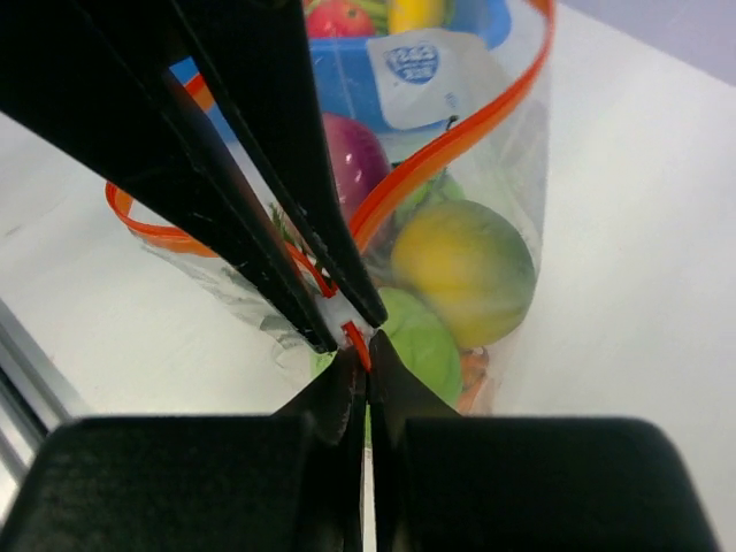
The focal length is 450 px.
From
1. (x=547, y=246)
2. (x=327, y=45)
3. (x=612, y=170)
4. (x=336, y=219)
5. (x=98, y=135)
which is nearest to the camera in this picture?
(x=98, y=135)

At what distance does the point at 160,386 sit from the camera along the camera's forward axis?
1.157ft

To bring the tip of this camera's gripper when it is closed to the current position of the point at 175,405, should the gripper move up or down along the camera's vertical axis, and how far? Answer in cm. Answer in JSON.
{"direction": "down", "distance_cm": 7.7}

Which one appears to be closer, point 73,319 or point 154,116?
point 154,116

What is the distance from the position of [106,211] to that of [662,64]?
2.086 ft

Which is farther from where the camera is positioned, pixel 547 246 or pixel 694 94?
pixel 694 94

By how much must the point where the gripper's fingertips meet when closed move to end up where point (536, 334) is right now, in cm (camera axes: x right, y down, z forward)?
(13.9, 2.5, 22.7)

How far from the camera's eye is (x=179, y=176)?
0.07 m

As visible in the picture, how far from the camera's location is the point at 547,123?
482mm

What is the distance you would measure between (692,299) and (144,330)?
0.47 metres

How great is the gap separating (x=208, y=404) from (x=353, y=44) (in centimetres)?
30.5

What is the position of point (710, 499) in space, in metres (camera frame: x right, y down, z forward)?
(0.243, 0.158, 0.321)

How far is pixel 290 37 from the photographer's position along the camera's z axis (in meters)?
0.06

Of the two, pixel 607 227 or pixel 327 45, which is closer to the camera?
pixel 327 45

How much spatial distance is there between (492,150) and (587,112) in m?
0.13

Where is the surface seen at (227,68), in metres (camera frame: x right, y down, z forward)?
(-0.020, -0.029, 0.061)

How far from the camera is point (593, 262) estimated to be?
16.05 inches

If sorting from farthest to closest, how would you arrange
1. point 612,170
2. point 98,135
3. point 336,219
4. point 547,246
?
point 612,170 > point 547,246 > point 336,219 > point 98,135

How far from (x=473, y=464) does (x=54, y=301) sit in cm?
45.0

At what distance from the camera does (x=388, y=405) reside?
0.278 feet

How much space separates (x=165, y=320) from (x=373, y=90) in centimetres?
26.7

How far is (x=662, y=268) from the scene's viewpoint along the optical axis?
406 millimetres

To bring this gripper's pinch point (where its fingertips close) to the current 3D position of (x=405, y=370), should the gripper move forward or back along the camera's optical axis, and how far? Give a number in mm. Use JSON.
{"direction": "back", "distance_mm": 43}

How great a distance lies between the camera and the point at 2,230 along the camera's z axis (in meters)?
0.41

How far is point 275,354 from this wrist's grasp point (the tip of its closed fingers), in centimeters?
23.4

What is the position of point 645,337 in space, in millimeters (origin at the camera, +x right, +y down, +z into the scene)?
(230, 48, 376)

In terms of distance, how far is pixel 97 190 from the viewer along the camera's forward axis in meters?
0.44
